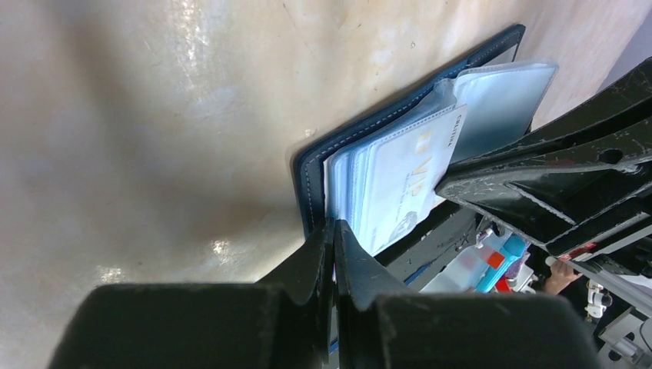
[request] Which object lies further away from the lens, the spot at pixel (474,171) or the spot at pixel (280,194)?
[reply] The spot at pixel (474,171)
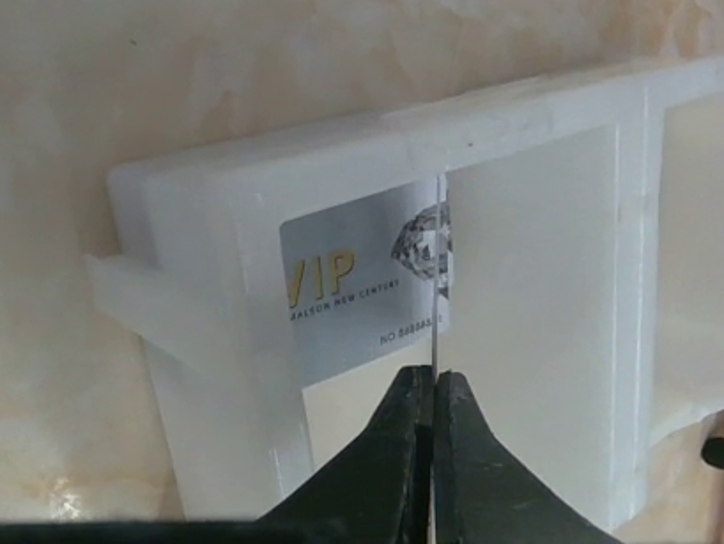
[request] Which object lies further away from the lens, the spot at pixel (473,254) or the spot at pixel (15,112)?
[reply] The spot at pixel (473,254)
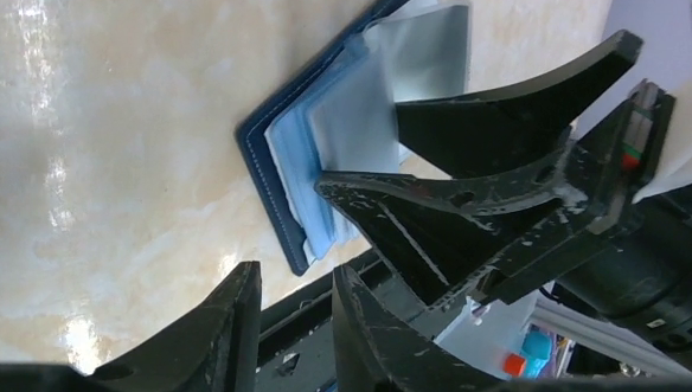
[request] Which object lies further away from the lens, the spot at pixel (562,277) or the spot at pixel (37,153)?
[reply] The spot at pixel (562,277)
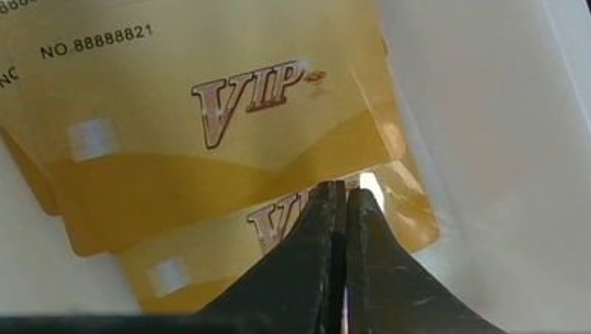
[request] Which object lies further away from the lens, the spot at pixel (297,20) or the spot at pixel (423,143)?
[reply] The spot at pixel (423,143)
